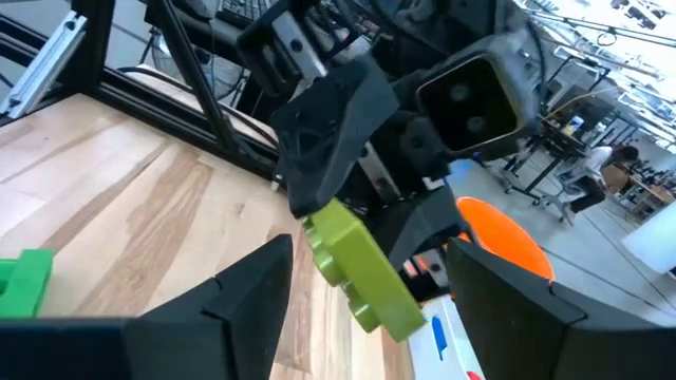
The real-world width of the lime-green studded brick located at column 355, row 268 is close to 1.4 cm.
Along the camera's viewing axis, the lime-green studded brick located at column 355, row 268 is 8.7 cm out.
The true length of the lime-green studded brick located at column 355, row 268, not its pixel size, is 4.3 cm.
